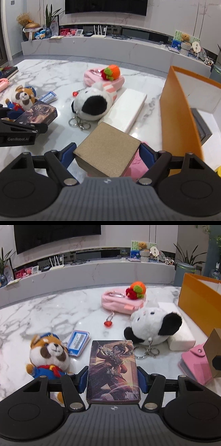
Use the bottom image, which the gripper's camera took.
If I'm looking through this camera, how far away is the pink wallet at (x=197, y=366)?
The depth at the pink wallet at (x=197, y=366) is 17.6 centimetres.
is the camera less than 13 centimetres away from point (x=170, y=310)
Nope
Order point (x=104, y=302) and point (x=176, y=244) by distance to the camera: which is closest?
Between point (x=104, y=302) and point (x=176, y=244), the lens is nearest to point (x=104, y=302).
Is point (x=123, y=233) nearer than 200 centimetres to the camera or not?
Yep
Point (x=182, y=386) is how far from the camera?
Measured from the camera, point (x=182, y=386) is 7.4 centimetres away.
How far does the camera sit from point (x=203, y=323)?
The range from the camera to point (x=203, y=323) is 26.4 centimetres.
Point (x=164, y=336) — depth?
The distance between the lens and point (x=164, y=336) is 20.0 centimetres.
